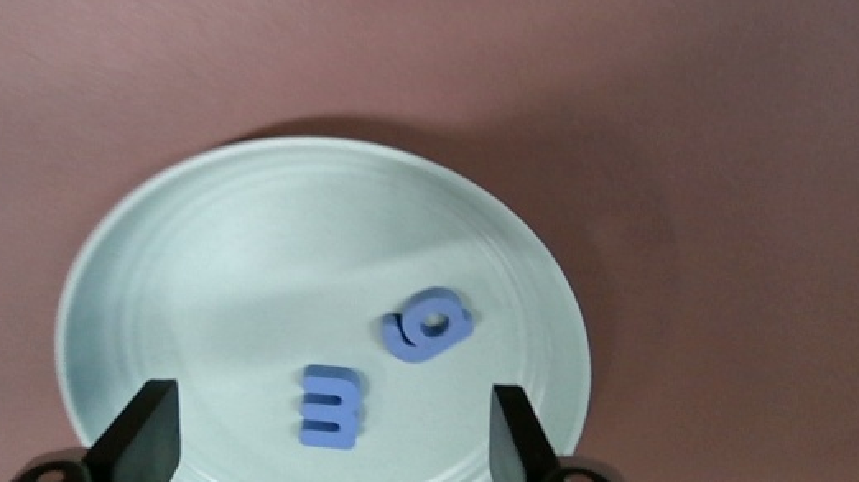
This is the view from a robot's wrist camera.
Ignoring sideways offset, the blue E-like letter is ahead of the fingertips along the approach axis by 0.094 metres.
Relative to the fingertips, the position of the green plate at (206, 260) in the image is higher.
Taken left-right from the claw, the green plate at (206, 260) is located 0.056 metres left.
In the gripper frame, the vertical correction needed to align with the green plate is 0.025 metres up.
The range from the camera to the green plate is 0.249 metres.
